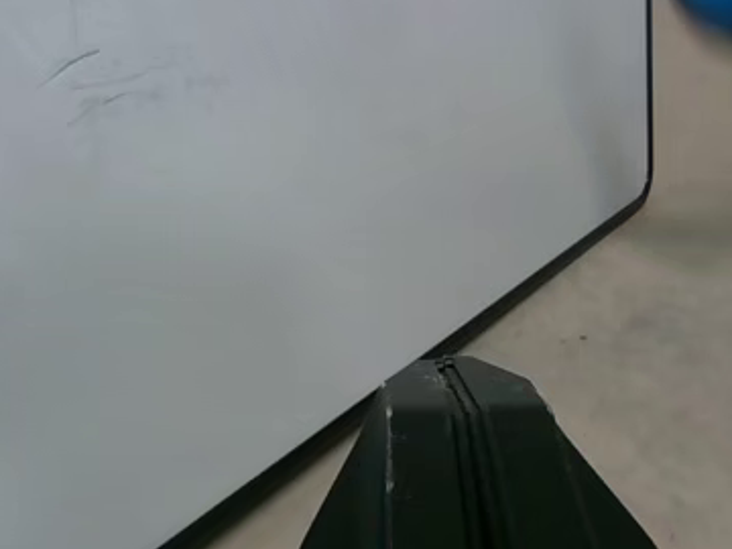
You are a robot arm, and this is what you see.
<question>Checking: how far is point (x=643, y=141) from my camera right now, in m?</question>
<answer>Around 0.276 meters</answer>
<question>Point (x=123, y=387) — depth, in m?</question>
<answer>Around 0.132 meters</answer>
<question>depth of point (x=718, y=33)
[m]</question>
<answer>Around 0.179 meters</answer>
